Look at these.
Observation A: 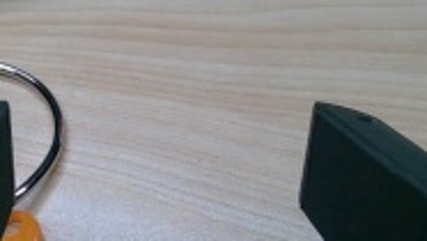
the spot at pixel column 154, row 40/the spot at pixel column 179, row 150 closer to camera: The spot at pixel column 179, row 150.
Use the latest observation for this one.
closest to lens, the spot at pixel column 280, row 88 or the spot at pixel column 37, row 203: The spot at pixel column 37, row 203.
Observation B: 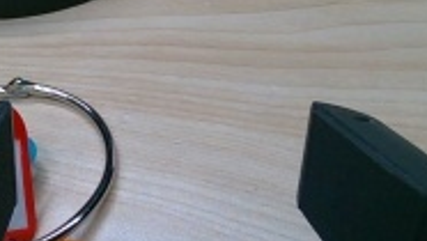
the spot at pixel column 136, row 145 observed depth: 173 mm.
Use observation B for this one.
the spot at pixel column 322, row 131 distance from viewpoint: 100 mm.
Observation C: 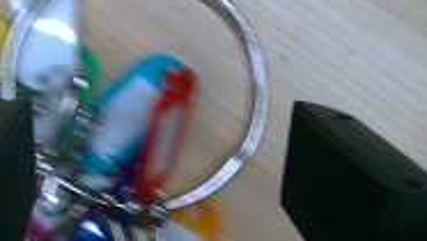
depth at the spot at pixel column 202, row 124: 176 mm.
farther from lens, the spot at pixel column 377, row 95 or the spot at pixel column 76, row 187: The spot at pixel column 377, row 95.
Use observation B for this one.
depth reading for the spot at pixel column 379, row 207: 84 mm.
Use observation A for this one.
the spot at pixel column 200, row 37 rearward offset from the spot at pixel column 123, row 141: 39 mm.
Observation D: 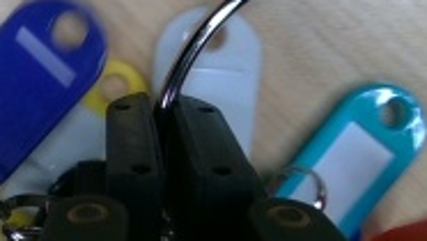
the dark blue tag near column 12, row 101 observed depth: 98 mm.
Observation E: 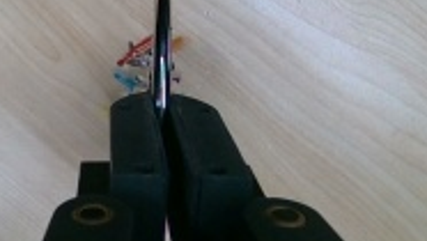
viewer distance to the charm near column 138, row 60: 294 mm.
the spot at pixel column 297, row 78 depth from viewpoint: 321 mm.
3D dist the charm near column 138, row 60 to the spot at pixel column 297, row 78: 99 mm.
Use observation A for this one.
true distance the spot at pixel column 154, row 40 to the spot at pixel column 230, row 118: 52 mm.
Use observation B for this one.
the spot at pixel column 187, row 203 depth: 157 mm.
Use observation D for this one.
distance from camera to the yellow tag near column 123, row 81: 105 mm.
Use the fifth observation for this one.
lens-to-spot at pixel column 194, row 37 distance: 302 mm.
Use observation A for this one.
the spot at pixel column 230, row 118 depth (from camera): 176 mm.
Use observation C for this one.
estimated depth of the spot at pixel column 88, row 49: 165 mm.
